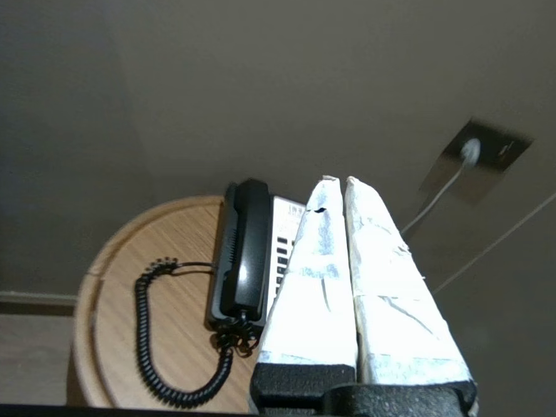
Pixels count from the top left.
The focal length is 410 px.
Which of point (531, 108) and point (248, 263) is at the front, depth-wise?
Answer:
Point (248, 263)
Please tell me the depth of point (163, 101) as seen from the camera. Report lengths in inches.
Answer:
24.6 inches
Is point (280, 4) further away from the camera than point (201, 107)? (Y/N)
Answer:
N
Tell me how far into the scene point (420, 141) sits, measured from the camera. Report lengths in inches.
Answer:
29.6 inches
